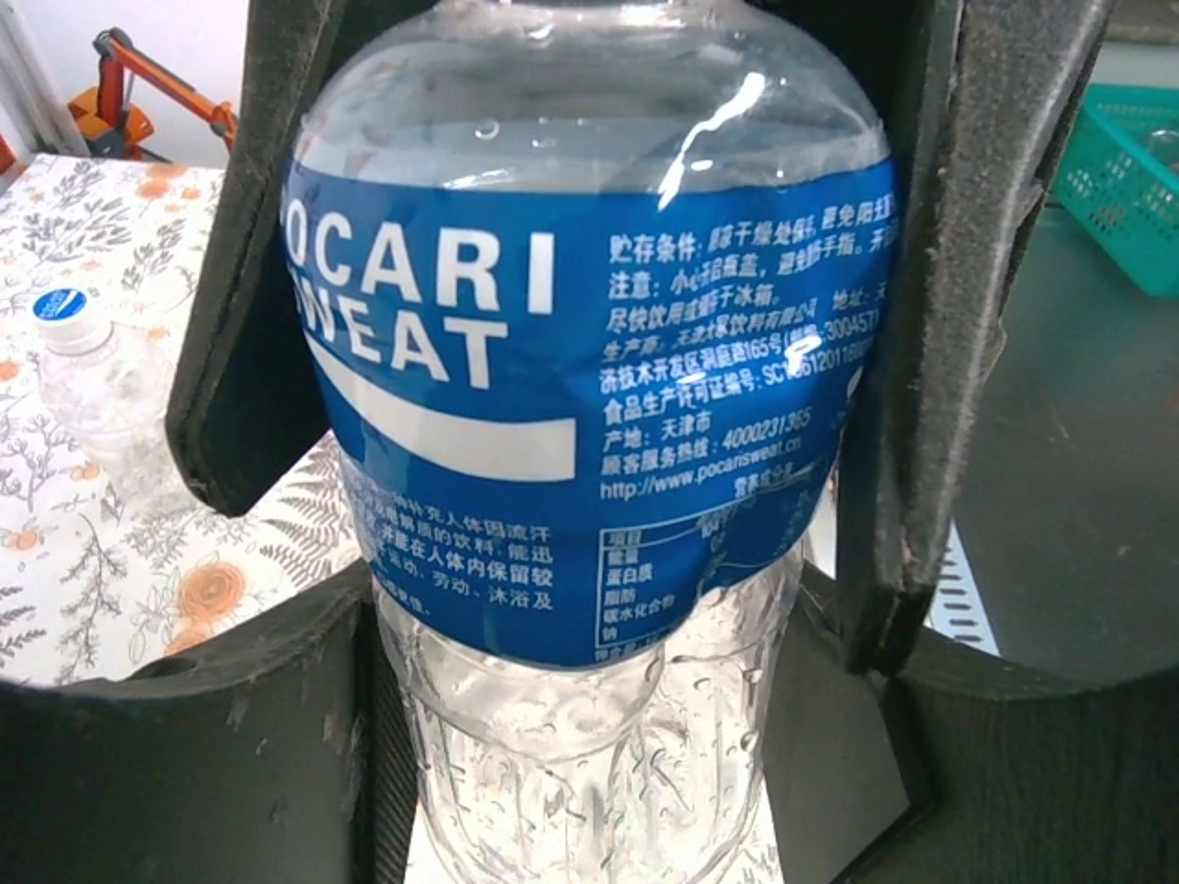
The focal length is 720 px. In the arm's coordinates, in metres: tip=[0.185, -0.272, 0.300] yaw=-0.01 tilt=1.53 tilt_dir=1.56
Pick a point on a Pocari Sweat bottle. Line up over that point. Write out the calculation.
Pocari Sweat bottle: at (590, 461)
Where the gripper would land: (565, 818)
Error right in the image ≈ -0.003 m
Error up in the image ≈ -0.040 m, after correcting for the viewing angle (in raw pixels, the point is above the landing spot)
Image right, in the arm's axes = (cos(yaw), sin(yaw)) = (cos(-0.01), sin(-0.01)) = (1.000, -0.010)
Image up, in the arm's axes = (-sin(yaw), cos(yaw)) = (0.010, 1.000)
Move = error right × image right + error up × image up = -0.003 × (1.000, -0.010) + (-0.040) × (0.010, 1.000) = (-0.003, -0.040) m
Target = tip + move = (0.185, -0.272) + (-0.003, -0.040) = (0.182, -0.312) m
Length of the move = √((-0.003)² + (-0.040)²) = 0.040 m
Lined up before moving (within 0.02 m)? 0.040 ≥ 0.02, so no
